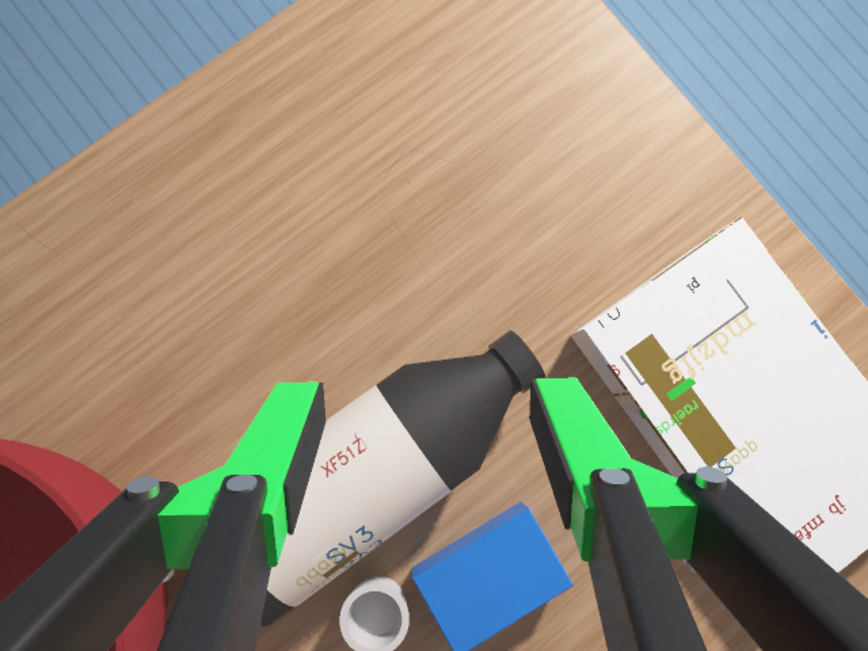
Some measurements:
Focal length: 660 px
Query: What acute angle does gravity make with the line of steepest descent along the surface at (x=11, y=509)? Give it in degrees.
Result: 90
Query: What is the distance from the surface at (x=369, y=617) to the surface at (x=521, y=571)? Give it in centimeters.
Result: 8.3
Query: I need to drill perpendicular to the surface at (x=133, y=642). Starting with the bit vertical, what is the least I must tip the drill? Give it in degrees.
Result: 89
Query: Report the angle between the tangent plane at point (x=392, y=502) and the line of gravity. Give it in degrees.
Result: 57
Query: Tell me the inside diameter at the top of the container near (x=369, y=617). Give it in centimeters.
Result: 2.7
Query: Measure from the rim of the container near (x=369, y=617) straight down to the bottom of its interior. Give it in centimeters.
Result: 1.7
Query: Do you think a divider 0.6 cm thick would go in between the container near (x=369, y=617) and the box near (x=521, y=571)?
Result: yep
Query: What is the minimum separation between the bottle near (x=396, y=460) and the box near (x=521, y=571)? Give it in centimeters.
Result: 2.4
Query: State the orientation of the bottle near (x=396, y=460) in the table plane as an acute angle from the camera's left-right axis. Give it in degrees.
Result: 36
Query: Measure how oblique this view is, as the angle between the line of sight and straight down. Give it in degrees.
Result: 8
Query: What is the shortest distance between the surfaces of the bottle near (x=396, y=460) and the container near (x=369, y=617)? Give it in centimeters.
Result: 1.3
